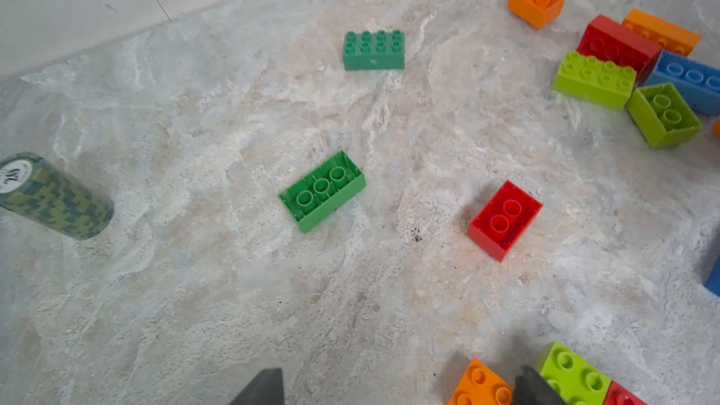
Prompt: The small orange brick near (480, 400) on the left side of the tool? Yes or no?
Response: No

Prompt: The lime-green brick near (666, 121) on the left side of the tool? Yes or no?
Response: No

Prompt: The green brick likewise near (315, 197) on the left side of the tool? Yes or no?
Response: Yes

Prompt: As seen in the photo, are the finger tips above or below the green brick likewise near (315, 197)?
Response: Below

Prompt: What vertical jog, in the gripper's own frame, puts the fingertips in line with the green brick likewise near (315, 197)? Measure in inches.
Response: Down: 1.6in

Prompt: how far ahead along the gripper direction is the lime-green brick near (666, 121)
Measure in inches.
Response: 8.1in

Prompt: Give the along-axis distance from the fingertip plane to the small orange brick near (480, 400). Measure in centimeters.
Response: 6.1cm

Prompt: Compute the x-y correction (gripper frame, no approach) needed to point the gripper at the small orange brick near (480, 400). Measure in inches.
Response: Right: 1.9in / down: 4.1in

